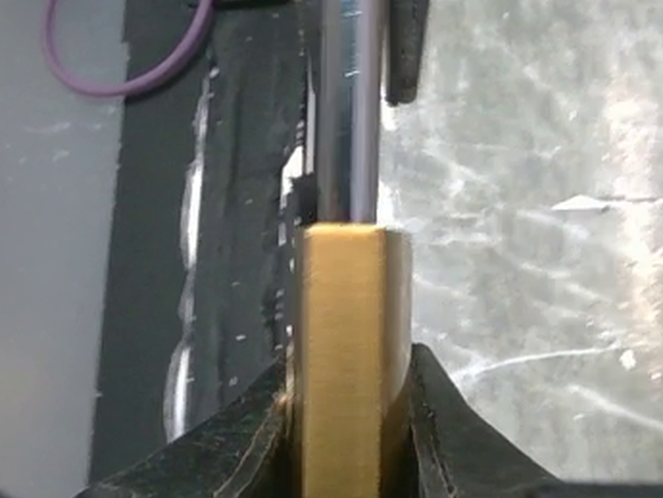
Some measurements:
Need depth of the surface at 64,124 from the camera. 50.0cm.
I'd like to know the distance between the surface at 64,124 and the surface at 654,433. 39.7cm.
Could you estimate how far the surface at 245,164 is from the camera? 45.8cm.
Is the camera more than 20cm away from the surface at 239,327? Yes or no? Yes.
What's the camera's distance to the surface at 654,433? 35.5cm.
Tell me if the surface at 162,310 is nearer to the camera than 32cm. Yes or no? No.
